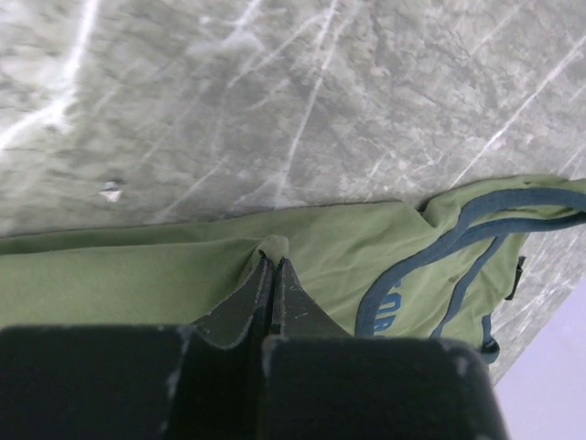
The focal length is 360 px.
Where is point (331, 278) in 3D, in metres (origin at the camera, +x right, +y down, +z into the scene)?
(0.029, 0.040, 0.256)

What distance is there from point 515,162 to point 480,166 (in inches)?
1.85

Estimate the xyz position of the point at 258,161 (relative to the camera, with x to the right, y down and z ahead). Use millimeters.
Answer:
(-18, -33, 198)

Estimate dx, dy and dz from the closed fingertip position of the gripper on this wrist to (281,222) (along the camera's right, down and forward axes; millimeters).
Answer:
(0, -18, 64)

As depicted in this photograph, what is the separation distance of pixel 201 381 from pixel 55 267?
153mm

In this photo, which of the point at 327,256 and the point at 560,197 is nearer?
the point at 327,256

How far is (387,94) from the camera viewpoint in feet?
0.705

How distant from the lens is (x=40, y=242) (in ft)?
0.535

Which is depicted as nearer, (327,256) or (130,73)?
(130,73)

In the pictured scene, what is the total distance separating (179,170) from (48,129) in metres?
0.057

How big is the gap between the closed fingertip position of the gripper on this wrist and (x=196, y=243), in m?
0.055

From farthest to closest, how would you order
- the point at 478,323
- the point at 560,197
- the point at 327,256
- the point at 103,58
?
the point at 478,323
the point at 560,197
the point at 327,256
the point at 103,58

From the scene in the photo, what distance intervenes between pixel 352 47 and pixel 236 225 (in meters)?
0.115

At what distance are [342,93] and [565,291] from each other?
496 millimetres

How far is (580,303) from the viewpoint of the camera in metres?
0.511

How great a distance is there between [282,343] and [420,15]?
0.223 m

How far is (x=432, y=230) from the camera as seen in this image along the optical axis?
0.261 meters

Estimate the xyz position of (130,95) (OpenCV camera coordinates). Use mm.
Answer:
(-71, -55, 156)

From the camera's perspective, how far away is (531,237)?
380 millimetres

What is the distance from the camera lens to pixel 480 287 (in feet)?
1.203

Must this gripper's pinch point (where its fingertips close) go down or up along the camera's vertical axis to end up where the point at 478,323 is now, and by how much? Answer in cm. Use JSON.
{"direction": "down", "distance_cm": 9.6}

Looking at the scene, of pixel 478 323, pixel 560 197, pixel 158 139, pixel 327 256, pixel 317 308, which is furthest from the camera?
pixel 478 323

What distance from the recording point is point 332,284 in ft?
0.855

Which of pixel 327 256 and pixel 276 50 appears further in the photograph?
pixel 327 256

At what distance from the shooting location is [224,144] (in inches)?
7.28

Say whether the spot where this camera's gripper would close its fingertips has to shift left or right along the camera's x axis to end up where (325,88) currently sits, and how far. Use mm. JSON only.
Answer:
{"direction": "right", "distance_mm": 24}

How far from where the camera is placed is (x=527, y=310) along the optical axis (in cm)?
46.8
